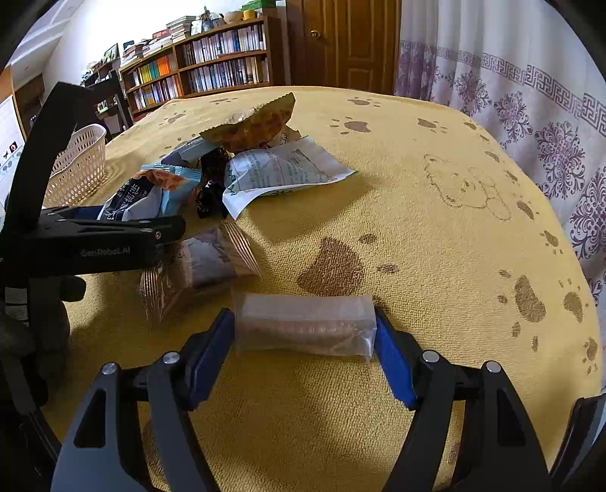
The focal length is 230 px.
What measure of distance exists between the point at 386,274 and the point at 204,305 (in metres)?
0.116

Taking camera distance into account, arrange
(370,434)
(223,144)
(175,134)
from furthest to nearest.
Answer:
(175,134), (223,144), (370,434)

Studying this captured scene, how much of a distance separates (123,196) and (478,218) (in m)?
0.299

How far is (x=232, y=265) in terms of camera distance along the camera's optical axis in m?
0.133

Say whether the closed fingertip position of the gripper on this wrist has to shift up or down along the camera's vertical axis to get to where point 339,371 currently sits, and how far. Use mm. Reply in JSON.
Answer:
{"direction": "down", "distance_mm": 26}

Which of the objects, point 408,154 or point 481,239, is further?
point 408,154

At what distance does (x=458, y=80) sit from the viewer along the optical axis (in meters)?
0.540

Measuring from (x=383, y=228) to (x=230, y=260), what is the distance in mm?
110

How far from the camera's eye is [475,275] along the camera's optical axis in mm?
134

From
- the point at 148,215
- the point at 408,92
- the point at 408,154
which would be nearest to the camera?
the point at 148,215

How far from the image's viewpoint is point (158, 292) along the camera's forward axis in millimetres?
117

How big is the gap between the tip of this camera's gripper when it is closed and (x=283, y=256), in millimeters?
43

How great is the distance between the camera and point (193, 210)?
0.613 ft

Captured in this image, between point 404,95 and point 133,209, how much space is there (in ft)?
4.895

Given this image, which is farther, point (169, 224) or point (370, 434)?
point (169, 224)

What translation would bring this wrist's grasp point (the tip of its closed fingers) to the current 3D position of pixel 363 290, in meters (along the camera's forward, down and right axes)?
(0.006, -0.012, 0.036)

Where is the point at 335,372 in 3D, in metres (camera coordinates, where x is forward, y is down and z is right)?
(0.106, 0.063, 0.017)

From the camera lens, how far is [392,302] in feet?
0.422

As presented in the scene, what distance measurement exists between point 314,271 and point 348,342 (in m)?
0.055

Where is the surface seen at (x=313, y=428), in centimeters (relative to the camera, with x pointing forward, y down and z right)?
(8.8, 8.7, 0.6)

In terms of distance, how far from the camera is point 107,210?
123mm

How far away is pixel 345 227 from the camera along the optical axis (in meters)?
0.168

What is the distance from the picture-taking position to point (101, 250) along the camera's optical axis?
91mm

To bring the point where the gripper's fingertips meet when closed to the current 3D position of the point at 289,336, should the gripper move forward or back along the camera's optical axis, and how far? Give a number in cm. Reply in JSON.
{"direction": "back", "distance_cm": 2.8}

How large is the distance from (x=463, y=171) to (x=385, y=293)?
0.674ft

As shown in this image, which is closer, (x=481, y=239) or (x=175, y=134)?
(x=481, y=239)

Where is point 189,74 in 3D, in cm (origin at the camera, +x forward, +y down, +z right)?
(134.5, -144.0, -91.9)
